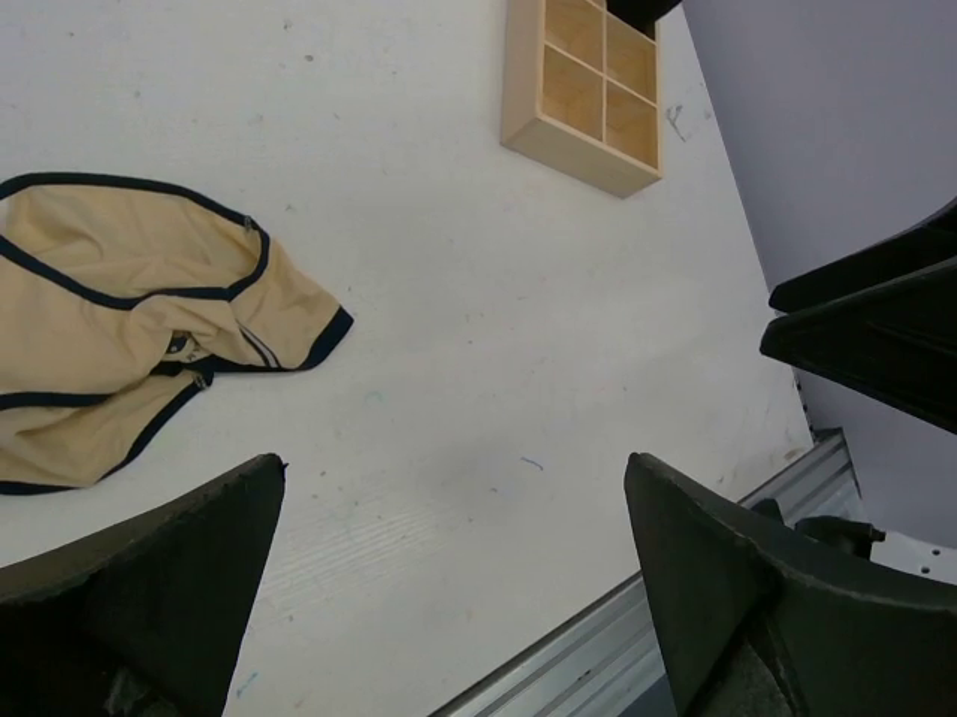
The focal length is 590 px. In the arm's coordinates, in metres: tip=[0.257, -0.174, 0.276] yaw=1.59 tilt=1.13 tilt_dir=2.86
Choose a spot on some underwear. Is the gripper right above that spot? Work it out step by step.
Underwear: pixel (120, 329)
Going straight down, the gripper lands at: (248, 473)
Offset right in the picture ≈ -0.079 m
Offset up in the picture ≈ 0.077 m
Picture right, in the arm's axes = (cos(yaw), sin(yaw)) = (cos(1.59), sin(1.59)) = (-0.019, 1.000)
Picture up, in the arm's axes = (-sin(yaw), cos(yaw)) = (-1.000, -0.019)
Move = offset right · picture right + offset up · picture up = -0.079 · (-0.019, 1.000) + 0.077 · (-1.000, -0.019) = (-0.075, -0.080) m
Target = tip + move = (0.257, -0.174) + (-0.075, -0.080) = (0.182, -0.254) m
Length of the move = √((-0.075)² + (-0.080)²) = 0.110 m
Lined up (within 0.02 m)? 0.110 ≥ 0.02, so no
